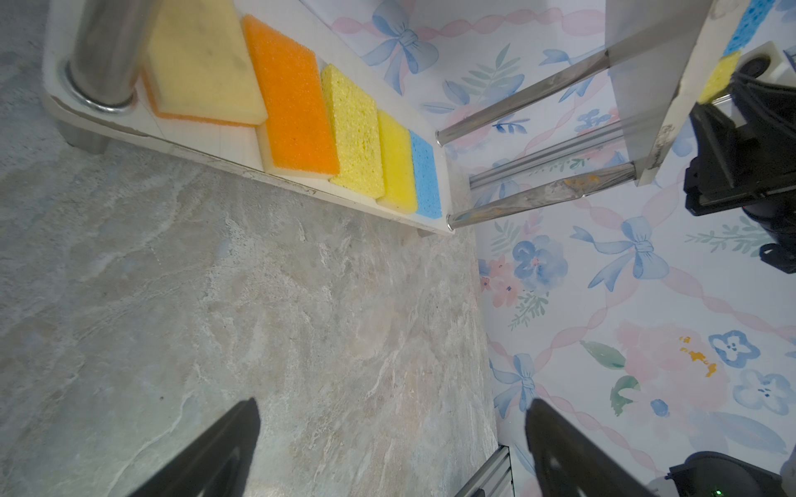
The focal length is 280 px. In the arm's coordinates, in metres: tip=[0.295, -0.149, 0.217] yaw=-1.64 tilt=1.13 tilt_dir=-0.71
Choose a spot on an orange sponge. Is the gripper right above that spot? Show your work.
Orange sponge: at (294, 135)
Going straight down, the gripper lands at: (176, 387)
Error right in the image ~ 0.018 m
Error up in the image ~ 0.188 m
Image right, in the arm's axes = (cos(yaw), sin(yaw)) = (cos(-1.64), sin(-1.64)) = (-0.069, -0.998)
Image up, in the arm's axes = (-sin(yaw), cos(yaw)) = (0.998, -0.069)
Move = error right * image right + error up * image up = 0.018 * (-0.069, -0.998) + 0.188 * (0.998, -0.069) = (0.186, -0.031) m
Goal = tip + move = (0.295, -0.149) + (0.186, -0.031) = (0.481, -0.180) m
Length of the move = sqrt(0.186**2 + (-0.031)**2) = 0.189 m
Lined up (within 0.02 m)? 0.189 >= 0.02, so no
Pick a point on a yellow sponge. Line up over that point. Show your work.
Yellow sponge: at (349, 104)
Going straight down, the gripper lands at: (176, 387)
Error right in the image ~ 0.078 m
Error up in the image ~ 0.271 m
Image right, in the arm's axes = (cos(yaw), sin(yaw)) = (cos(-1.64), sin(-1.64)) = (-0.069, -0.998)
Image up, in the arm's axes = (-sin(yaw), cos(yaw)) = (0.998, -0.069)
Move = error right * image right + error up * image up = 0.078 * (-0.069, -0.998) + 0.271 * (0.998, -0.069) = (0.265, -0.097) m
Goal = tip + move = (0.295, -0.149) + (0.265, -0.097) = (0.560, -0.246) m
Length of the move = sqrt(0.265**2 + (-0.097)**2) = 0.282 m
Lined up before moving (within 0.02 m)? 0.282 >= 0.02, so no
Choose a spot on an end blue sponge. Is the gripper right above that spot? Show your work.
End blue sponge: at (427, 185)
Going straight down, the gripper lands at: (176, 387)
Error right in the image ~ 0.252 m
Error up in the image ~ 0.262 m
Image right, in the arm's axes = (cos(yaw), sin(yaw)) = (cos(-1.64), sin(-1.64)) = (-0.069, -0.998)
Image up, in the arm's axes = (-sin(yaw), cos(yaw)) = (0.998, -0.069)
Move = error right * image right + error up * image up = 0.252 * (-0.069, -0.998) + 0.262 * (0.998, -0.069) = (0.244, -0.270) m
Goal = tip + move = (0.295, -0.149) + (0.244, -0.270) = (0.539, -0.419) m
Length of the move = sqrt(0.244**2 + (-0.270)**2) = 0.364 m
Lined up (within 0.02 m)? 0.364 >= 0.02, so no
